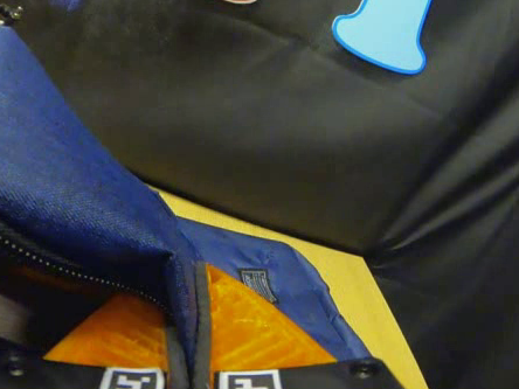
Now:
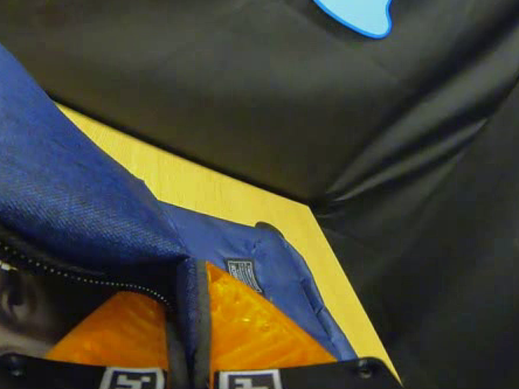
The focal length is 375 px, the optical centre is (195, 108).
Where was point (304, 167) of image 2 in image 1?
[355, 217]
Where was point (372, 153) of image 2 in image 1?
[427, 196]
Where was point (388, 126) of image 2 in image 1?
[440, 166]
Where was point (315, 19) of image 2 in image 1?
[344, 62]
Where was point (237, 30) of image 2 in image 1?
[267, 81]
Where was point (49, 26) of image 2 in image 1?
[86, 88]
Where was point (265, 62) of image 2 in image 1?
[300, 111]
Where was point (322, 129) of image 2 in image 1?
[369, 175]
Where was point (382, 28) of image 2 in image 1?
[416, 63]
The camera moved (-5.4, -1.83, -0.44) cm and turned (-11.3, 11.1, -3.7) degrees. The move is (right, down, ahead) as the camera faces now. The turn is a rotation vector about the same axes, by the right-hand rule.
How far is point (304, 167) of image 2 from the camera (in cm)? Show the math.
In image 1: (355, 217)
Lens distortion: too large to triangulate
Depth by eye ≈ 66.5 cm
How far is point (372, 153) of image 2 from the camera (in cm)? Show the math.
In image 1: (427, 196)
Lens distortion: too large to triangulate
Depth by eye ≈ 66.7 cm
